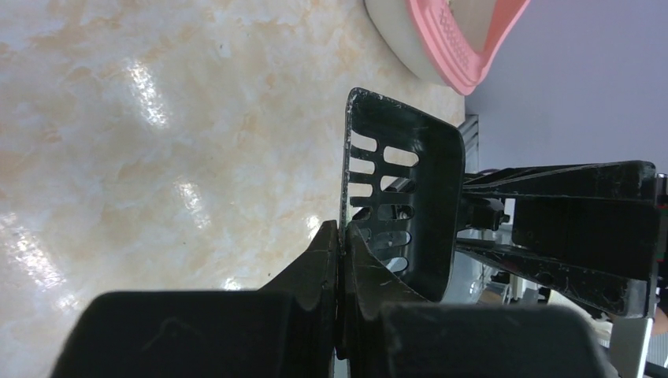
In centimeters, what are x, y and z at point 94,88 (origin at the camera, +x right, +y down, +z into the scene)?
(-16.4, -6.8, 22.6)

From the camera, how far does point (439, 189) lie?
0.201 meters

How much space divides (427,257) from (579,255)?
9.9 cm

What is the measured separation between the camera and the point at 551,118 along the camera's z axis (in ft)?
2.382

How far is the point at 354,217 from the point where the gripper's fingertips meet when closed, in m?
0.031

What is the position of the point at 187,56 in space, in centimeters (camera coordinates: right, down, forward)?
(-12.2, -10.6, 27.0)

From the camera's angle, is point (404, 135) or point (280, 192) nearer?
point (404, 135)

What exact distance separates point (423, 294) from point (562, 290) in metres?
0.084

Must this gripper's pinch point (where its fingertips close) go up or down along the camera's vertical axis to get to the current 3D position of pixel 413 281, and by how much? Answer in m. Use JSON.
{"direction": "down", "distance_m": 0.037}

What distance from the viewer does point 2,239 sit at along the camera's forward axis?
0.664ft

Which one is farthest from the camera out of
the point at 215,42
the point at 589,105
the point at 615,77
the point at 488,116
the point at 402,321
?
the point at 488,116

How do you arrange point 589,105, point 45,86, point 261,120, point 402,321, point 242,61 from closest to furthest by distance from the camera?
point 402,321 < point 45,86 < point 242,61 < point 261,120 < point 589,105

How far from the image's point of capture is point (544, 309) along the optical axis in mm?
32

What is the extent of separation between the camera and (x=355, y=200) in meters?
0.169

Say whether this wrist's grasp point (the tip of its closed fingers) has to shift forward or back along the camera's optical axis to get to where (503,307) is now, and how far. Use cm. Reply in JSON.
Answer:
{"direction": "back", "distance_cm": 11.7}

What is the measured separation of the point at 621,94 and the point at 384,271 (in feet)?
2.559

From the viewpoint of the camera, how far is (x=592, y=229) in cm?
20.6

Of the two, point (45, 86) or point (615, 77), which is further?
point (615, 77)

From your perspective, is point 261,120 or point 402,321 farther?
point 261,120

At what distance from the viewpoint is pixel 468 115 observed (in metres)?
0.814

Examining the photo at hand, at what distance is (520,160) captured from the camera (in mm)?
807

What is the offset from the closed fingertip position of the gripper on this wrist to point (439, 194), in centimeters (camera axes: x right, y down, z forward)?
(5.9, -1.6, 5.2)

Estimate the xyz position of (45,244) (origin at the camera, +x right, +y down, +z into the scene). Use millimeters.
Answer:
(-191, 36, 218)

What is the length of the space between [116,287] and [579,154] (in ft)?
2.767

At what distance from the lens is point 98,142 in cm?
23.2

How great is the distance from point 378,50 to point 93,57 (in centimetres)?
34.6

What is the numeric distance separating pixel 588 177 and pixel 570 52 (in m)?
0.608
